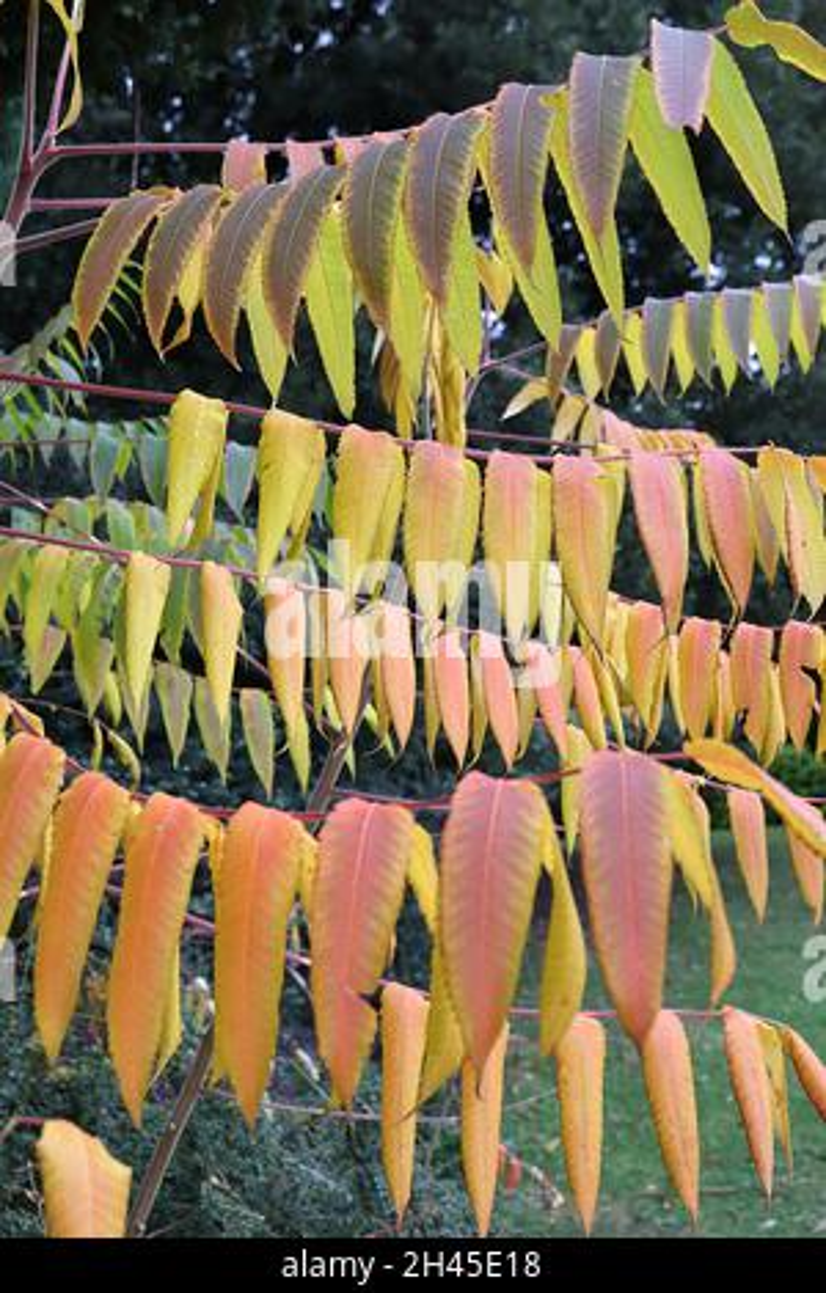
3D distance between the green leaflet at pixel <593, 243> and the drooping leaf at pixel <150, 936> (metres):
0.318
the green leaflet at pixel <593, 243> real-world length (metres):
0.094
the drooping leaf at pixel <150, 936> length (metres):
0.110
